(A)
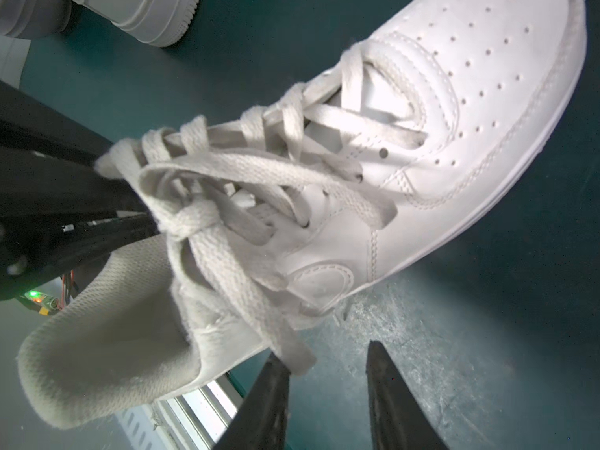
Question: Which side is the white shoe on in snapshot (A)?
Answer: Right

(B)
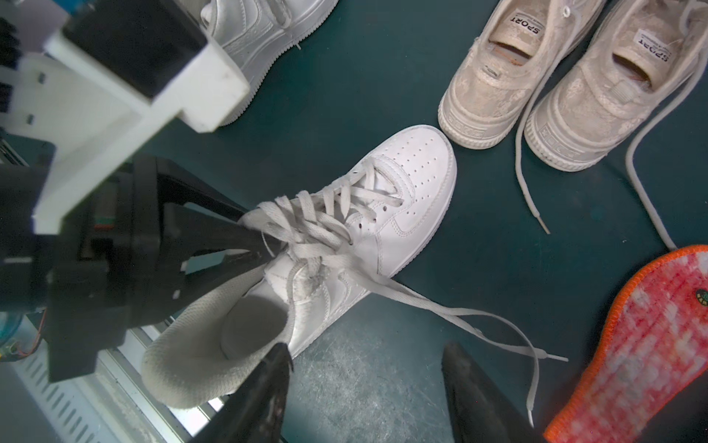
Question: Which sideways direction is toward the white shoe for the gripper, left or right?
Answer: Right

